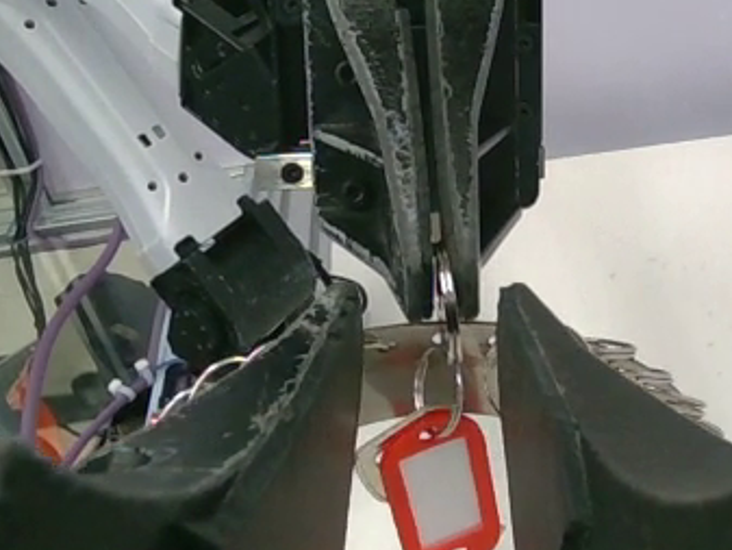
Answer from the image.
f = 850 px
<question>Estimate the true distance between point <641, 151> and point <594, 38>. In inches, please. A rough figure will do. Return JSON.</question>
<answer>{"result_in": 4}</answer>
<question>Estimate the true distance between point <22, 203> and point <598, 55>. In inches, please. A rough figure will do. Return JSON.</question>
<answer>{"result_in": 22}</answer>
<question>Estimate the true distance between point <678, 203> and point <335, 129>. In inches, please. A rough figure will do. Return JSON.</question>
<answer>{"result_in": 22}</answer>
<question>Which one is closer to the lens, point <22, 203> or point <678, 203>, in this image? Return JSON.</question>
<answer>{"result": "point <678, 203>"}</answer>
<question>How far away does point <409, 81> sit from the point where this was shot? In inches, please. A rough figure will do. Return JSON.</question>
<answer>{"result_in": 7}</answer>
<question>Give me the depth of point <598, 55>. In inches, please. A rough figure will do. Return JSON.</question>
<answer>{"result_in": 30}</answer>
